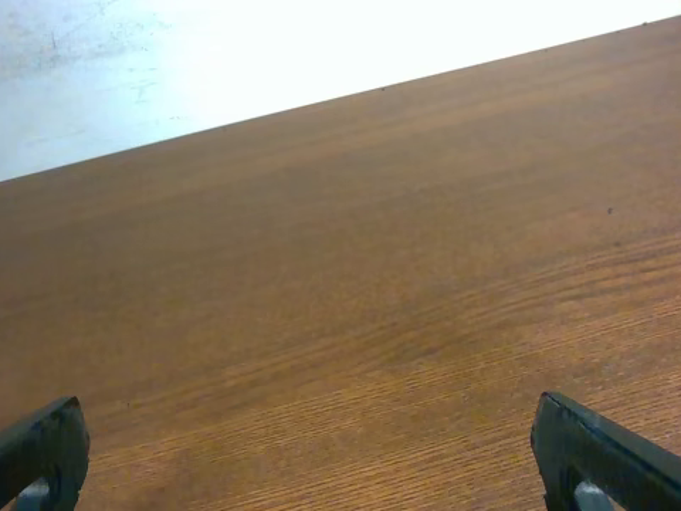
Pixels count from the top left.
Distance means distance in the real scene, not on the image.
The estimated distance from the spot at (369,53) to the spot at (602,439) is 23.1 inches.
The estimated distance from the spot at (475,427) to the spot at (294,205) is 10.1 inches.
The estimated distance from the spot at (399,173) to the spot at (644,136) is 9.1 inches.
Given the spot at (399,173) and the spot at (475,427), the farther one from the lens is the spot at (399,173).
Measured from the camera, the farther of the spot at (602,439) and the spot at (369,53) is the spot at (369,53).
